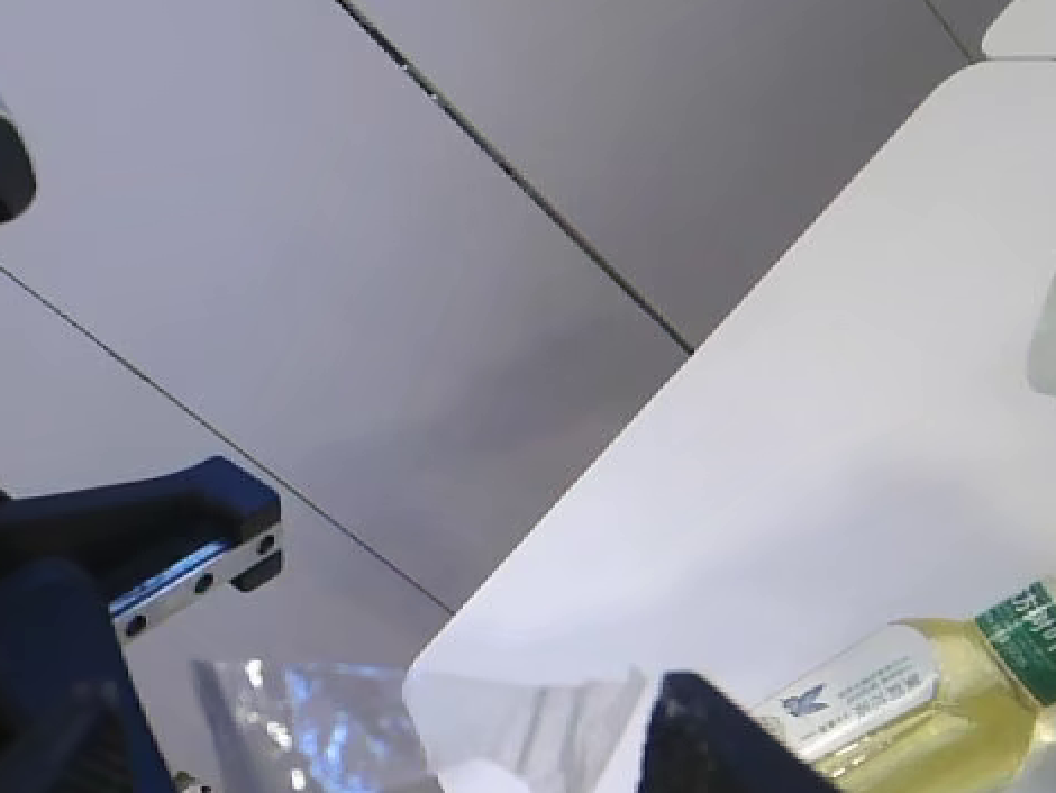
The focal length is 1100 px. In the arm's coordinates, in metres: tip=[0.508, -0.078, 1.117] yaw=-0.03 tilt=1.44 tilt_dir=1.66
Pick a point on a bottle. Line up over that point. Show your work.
Bottle: pixel (926, 715)
Spot straight below the gripper: below the image
Gap right in the image: about 0.006 m
Gap up in the image: about 0.222 m
Image right, in the arm's axes = (cos(yaw), sin(yaw)) = (cos(-0.03), sin(-0.03)) = (1.000, -0.030)
Image up, in the arm's axes = (-sin(yaw), cos(yaw)) = (0.030, 1.000)
Move = gap right * image right + gap up * image up = 0.006 * (1.000, -0.030) + 0.222 * (0.030, 1.000) = (0.013, 0.222) m
Goal = tip + move = (0.508, -0.078) + (0.013, 0.222) = (0.521, 0.144) m
Distance to move = sqrt(0.013^2 + 0.222^2) = 0.222 m
Lined up before the move (within 0.02 m)? 0.222 >= 0.02, so no
